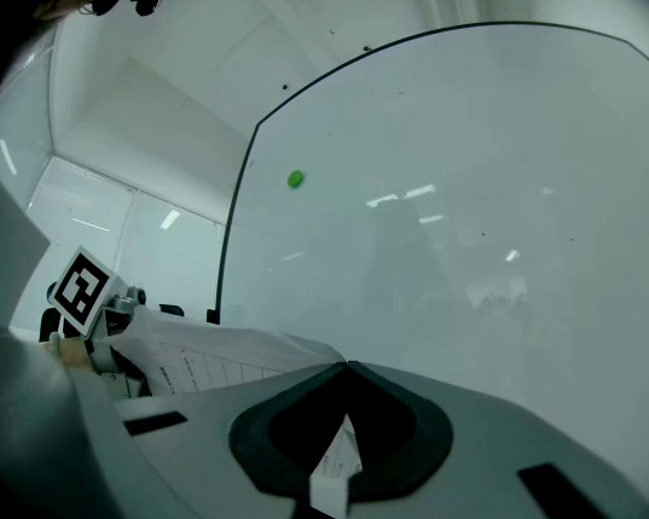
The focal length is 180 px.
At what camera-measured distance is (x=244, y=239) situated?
1.138 feet

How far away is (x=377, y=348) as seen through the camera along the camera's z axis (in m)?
0.149

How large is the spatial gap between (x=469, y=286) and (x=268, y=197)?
1.093 ft

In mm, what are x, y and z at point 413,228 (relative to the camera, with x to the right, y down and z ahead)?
(82, -30, 157)

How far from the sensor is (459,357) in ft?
0.350

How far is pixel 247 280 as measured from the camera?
30.7 cm

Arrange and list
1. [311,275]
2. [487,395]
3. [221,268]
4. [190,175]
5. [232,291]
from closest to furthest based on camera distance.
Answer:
[487,395]
[311,275]
[232,291]
[221,268]
[190,175]

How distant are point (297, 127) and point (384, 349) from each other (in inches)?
17.09

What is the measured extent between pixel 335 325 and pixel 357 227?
0.108 metres

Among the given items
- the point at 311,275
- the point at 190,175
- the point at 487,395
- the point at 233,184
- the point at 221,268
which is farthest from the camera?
the point at 233,184

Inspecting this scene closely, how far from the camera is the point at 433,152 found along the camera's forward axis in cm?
16.1

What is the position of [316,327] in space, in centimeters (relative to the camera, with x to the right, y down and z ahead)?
(-1.0, 7.6, 19.6)

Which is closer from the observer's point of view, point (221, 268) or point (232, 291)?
point (232, 291)

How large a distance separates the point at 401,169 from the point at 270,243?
0.704 ft

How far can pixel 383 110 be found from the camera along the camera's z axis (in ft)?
0.721

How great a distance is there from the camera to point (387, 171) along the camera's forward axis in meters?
0.190

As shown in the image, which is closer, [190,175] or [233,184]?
[190,175]

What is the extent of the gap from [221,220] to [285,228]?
276.5cm

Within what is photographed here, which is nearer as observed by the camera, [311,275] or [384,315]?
[384,315]

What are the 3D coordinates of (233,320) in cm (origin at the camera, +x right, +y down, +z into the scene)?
(-16.8, 10.8, 31.0)

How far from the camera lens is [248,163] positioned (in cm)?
45.7

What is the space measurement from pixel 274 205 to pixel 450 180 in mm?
262

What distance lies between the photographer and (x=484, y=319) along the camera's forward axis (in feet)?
0.340
